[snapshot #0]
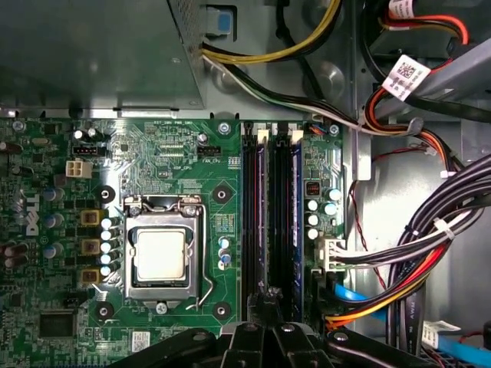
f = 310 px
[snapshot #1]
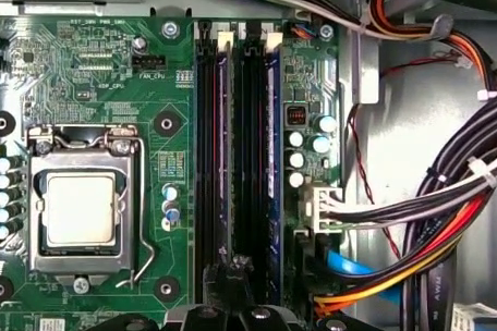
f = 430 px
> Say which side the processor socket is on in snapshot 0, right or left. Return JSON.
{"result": "left"}
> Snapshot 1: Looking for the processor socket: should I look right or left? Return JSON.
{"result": "left"}
